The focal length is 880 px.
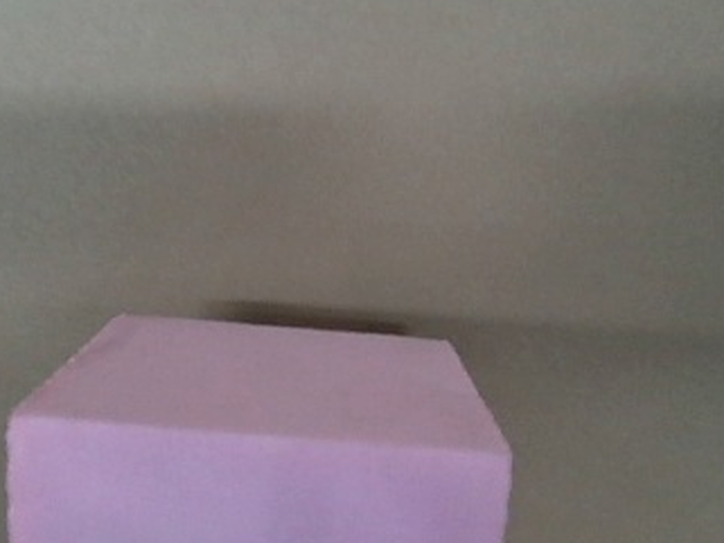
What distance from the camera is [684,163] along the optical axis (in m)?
0.174

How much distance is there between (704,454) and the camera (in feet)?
0.632

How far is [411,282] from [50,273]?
3.01 inches

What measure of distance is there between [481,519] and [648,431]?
9.6cm

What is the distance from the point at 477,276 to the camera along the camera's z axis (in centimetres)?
18.1

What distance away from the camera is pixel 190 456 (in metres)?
0.103

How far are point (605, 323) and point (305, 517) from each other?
0.326 ft

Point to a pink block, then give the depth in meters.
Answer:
(262, 474), 0.104 meters

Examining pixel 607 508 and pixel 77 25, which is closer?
pixel 77 25

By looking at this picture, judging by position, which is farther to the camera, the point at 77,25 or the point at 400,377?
the point at 77,25

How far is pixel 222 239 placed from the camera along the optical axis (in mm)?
180

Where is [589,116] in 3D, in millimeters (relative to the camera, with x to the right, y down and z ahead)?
(44, -30, 172)

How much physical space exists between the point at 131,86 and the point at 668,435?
5.29 inches

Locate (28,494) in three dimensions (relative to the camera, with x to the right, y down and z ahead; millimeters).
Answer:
(-40, 27, 103)

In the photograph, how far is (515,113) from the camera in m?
0.172

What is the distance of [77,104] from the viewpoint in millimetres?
172

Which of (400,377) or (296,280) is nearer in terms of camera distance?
(400,377)

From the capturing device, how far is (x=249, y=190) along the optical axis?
6.97 inches
